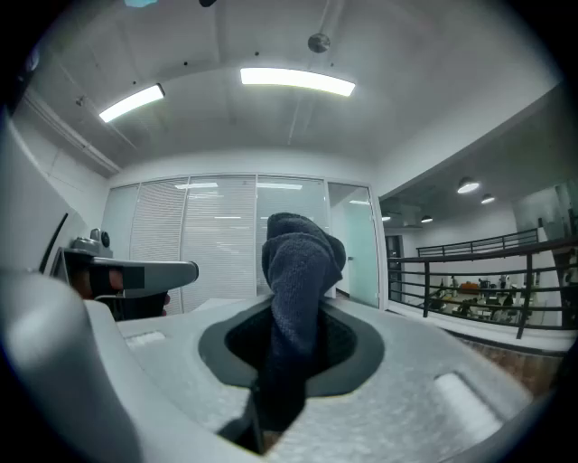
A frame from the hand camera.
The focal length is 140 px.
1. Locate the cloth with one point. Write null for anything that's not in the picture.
(299, 263)
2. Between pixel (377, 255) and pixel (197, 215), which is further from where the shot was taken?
pixel (377, 255)
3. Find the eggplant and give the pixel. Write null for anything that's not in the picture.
null
